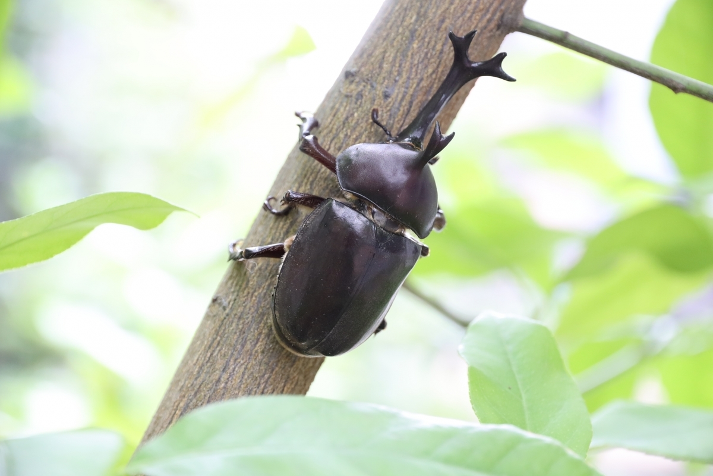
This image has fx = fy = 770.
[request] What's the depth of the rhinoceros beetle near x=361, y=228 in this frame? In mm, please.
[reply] 154 mm or so.
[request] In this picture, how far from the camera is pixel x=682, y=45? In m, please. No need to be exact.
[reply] That's 0.16 m.
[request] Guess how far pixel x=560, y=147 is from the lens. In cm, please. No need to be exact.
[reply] I'd estimate 20 cm.
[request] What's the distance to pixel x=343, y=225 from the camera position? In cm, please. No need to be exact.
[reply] 15 cm.
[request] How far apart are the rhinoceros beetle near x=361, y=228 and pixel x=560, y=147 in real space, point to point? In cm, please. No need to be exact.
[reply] Roughly 7 cm in a straight line.
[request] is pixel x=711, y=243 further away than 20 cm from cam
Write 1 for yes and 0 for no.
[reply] 0
